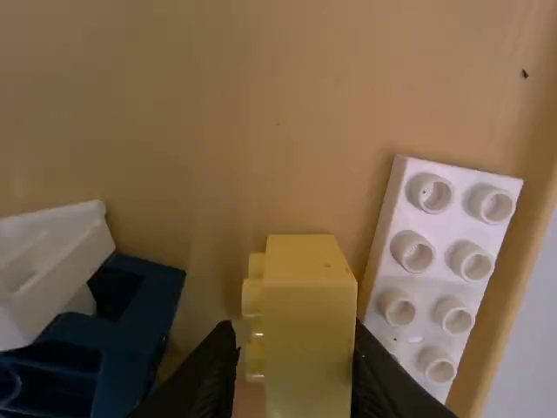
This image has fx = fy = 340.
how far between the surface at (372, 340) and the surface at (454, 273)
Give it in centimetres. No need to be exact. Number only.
3
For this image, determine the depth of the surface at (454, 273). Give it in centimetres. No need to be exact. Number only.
9
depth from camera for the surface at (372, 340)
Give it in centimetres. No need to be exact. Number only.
8
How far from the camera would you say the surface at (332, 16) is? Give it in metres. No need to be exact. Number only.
0.08
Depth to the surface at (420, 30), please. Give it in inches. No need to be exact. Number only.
3
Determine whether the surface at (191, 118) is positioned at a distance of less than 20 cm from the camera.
Yes.
